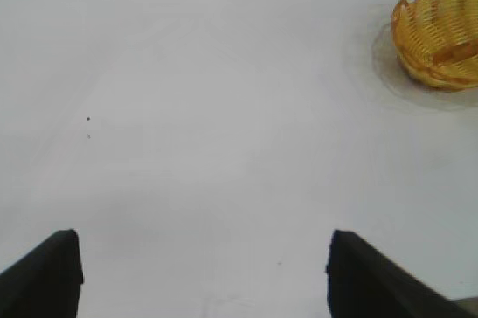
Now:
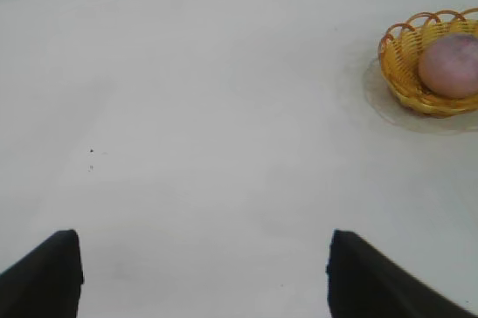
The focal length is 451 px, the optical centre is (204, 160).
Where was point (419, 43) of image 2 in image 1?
[434, 9]
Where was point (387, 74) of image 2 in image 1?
[398, 44]
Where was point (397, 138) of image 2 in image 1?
[403, 112]
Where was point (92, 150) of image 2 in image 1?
[89, 118]
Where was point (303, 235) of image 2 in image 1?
[303, 212]
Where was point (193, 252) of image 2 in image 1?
[192, 227]
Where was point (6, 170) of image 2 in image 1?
[1, 138]
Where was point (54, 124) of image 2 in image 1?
[50, 89]
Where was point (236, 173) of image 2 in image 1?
[237, 146]
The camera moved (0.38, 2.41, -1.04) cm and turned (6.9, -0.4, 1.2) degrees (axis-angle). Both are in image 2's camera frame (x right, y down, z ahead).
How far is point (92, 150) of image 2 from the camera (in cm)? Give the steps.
Same point in image 1: (89, 118)
Lens distortion: small
With the camera's turn undone = (89, 118) rotated by (-6.9, 0.4, -1.2) degrees = (92, 175)
Shift in y = 175 - 150 = 25 px
Pixels from centre = 175 - 160 = 15 px
Depth = (focal length * move down - pixels from centre * move ahead) / shift = (451 * 2.41 - 15 * (-1.04)) / 25 = (1086.91 - (-15.6)) / 25 = 1102.51 / 25 = 44.1 cm
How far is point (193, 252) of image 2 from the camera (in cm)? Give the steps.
Same point in image 1: (192, 227)
Lens distortion: small
With the camera's turn undone = (192, 227) rotated by (-6.9, 0.4, -1.2) degrees = (197, 284)
Shift in y = 284 - 252 = 32 px
Pixels from centre = 284 - 160 = 124 px
Depth = (focal length * move down - pixels from centre * move ahead) / shift = (451 * 2.41 - 124 * (-1.04)) / 32 = (1086.91 - (-128.96)) / 32 = 1215.87 / 32 = 38.0 cm
